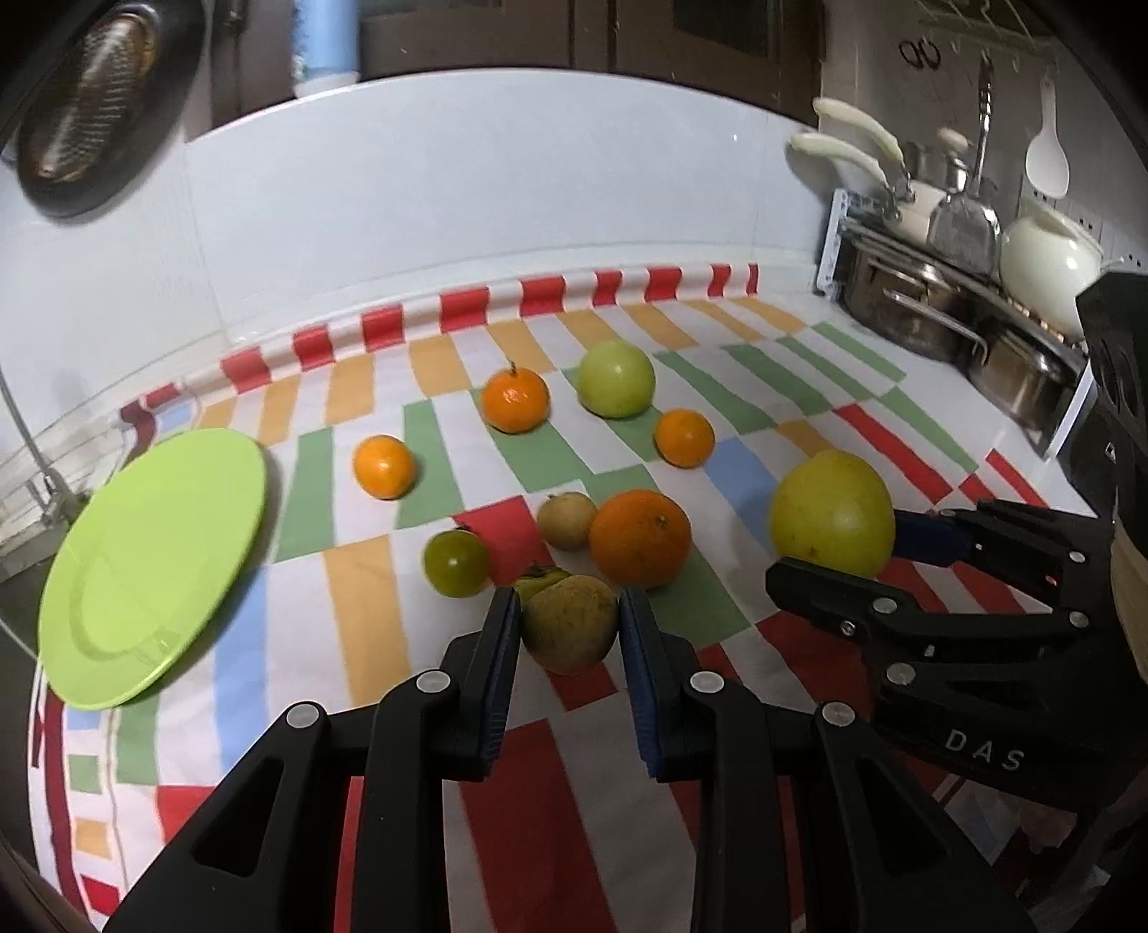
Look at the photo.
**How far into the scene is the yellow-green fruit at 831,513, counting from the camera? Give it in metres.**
0.122 metres

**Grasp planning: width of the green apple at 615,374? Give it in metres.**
0.047 metres

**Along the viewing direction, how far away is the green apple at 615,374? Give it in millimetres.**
252 millimetres

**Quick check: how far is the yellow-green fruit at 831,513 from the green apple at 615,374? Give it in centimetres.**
16.0 centimetres

